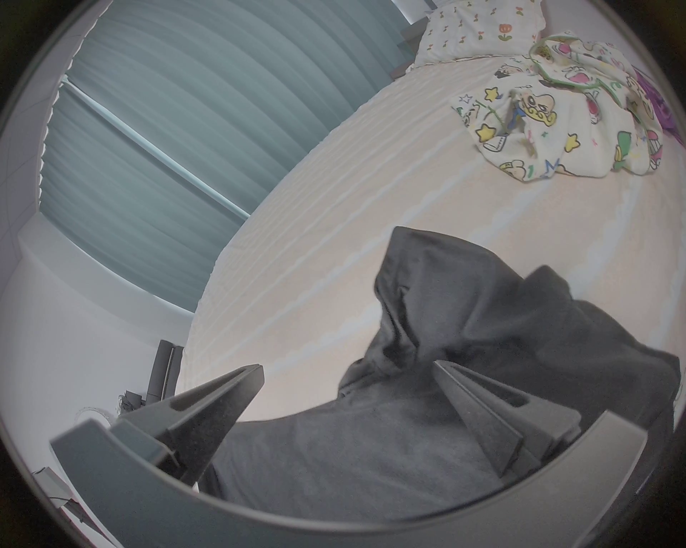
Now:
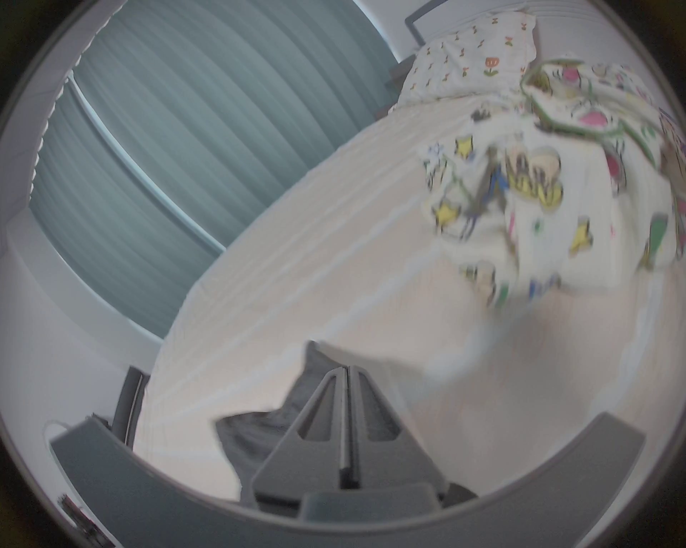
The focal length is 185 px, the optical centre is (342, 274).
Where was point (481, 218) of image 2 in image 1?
[509, 136]
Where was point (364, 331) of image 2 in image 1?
[439, 211]
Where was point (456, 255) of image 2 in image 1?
[496, 159]
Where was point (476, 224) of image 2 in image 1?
[507, 140]
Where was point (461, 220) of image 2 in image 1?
[496, 138]
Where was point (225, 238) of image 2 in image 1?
[248, 204]
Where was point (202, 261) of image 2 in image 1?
[226, 229]
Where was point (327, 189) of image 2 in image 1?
[364, 138]
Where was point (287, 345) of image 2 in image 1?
[367, 241]
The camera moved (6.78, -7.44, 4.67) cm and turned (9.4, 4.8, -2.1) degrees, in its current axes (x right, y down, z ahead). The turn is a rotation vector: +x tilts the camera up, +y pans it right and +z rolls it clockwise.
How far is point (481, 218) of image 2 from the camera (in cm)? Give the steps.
Same point in image 1: (509, 136)
Lens distortion: too large to triangulate
Depth ≈ 10.2 cm
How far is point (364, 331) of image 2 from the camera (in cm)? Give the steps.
Same point in image 1: (439, 211)
Lens distortion: too large to triangulate
Depth ≈ 13.7 cm
